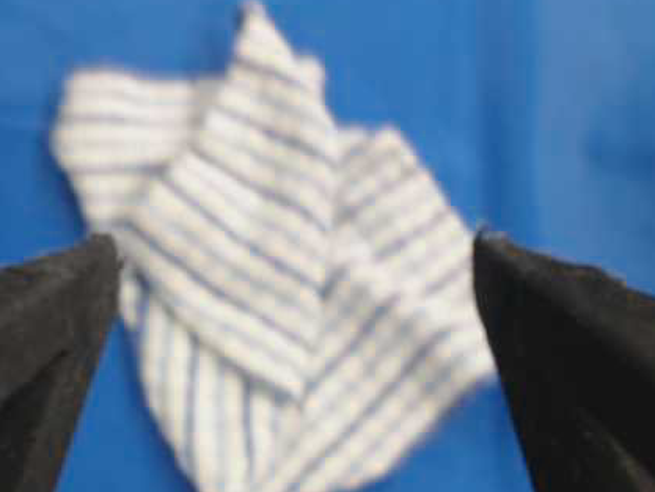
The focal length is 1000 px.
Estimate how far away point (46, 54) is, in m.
0.54
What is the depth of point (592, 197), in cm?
52.0
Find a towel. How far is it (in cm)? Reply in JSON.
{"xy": [267, 296], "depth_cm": 47.9}
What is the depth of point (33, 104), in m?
0.53
